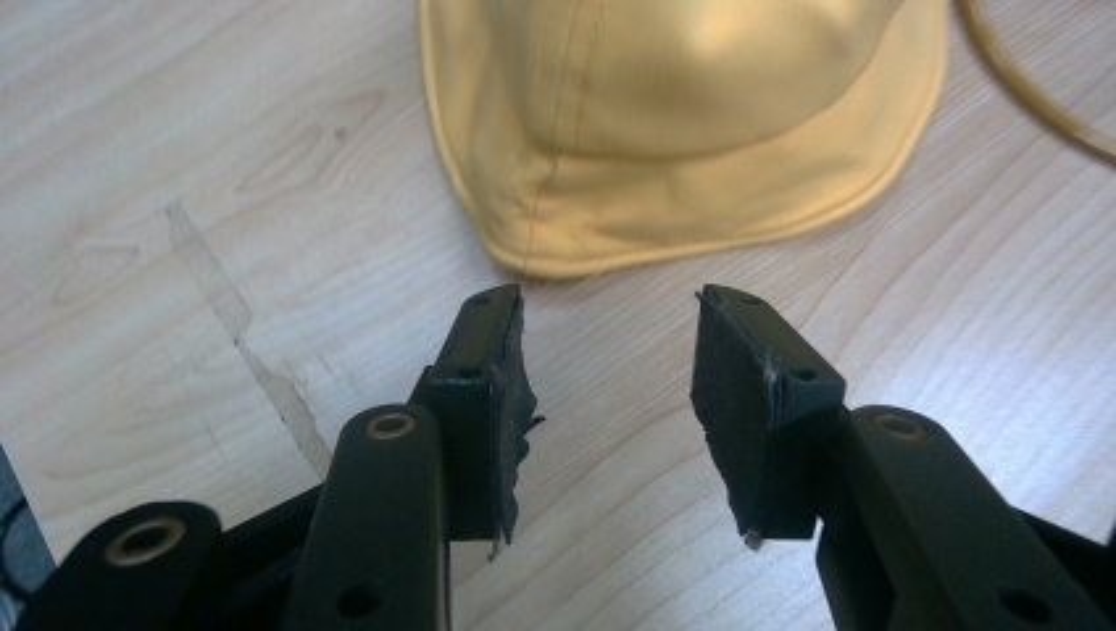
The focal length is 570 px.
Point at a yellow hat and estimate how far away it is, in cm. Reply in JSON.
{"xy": [664, 127], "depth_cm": 13.8}
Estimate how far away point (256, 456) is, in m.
0.176
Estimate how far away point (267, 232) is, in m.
0.195
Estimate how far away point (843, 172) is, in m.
0.169
